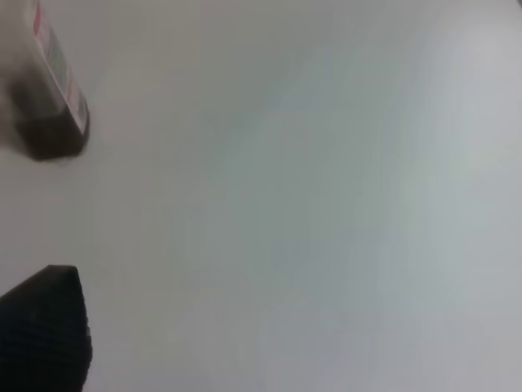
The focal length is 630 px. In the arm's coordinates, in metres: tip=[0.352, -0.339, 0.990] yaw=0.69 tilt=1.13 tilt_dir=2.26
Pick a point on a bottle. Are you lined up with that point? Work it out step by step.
Bottle: at (45, 88)
Where the gripper would land if lowered straight down: below the image
Offset right in the image: about -0.190 m
Offset up in the image: about 0.258 m
Image right, in the arm's axes = (cos(yaw), sin(yaw)) = (cos(0.69), sin(0.69)) = (0.771, 0.637)
Image up, in the arm's axes = (-sin(yaw), cos(yaw)) = (-0.637, 0.771)
Move = offset right * image right + offset up * image up = -0.190 * (0.771, 0.637) + 0.258 * (-0.637, 0.771) = (-0.311, 0.078) m
Target = tip + move = (0.352, -0.339) + (-0.311, 0.078) = (0.041, -0.261) m
Length of the move = sqrt((-0.311)^2 + 0.078^2) = 0.321 m
Lined up (within 0.02 m)? 0.321 >= 0.02, so no
